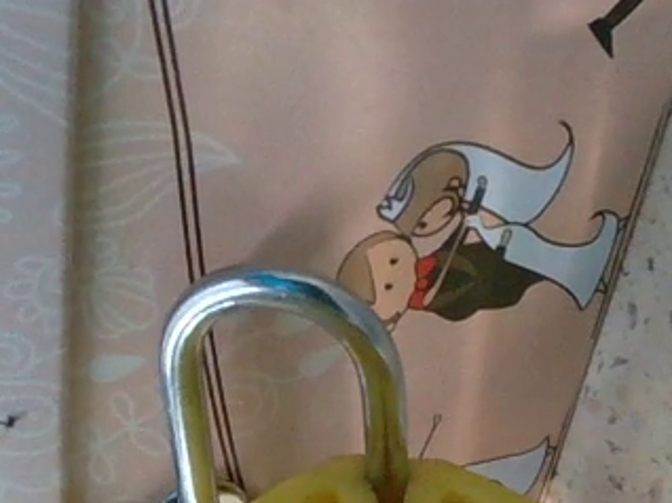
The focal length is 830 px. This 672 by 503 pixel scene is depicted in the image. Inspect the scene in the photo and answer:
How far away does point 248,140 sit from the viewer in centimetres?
7.8

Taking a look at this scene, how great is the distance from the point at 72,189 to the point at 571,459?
8.4 centimetres

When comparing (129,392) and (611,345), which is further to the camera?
(611,345)

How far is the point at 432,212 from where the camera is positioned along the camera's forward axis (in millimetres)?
90

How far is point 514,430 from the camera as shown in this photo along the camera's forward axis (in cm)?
11.6

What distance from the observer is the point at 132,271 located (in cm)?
7.9

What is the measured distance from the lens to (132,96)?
0.073 m

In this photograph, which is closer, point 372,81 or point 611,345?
point 372,81

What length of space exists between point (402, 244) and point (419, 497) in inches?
1.03

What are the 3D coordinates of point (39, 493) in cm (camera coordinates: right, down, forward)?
(-3.1, 2.5, 8.9)

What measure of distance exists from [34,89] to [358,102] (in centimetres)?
2.9

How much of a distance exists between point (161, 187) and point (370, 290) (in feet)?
0.088

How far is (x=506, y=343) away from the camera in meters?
0.106

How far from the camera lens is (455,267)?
3.75 inches

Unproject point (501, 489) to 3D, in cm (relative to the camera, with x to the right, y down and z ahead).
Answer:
(1.7, 2.4, 8.4)

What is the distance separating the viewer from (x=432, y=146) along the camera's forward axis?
0.086 metres

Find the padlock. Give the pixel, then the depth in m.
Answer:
[280, 290], 0.078 m
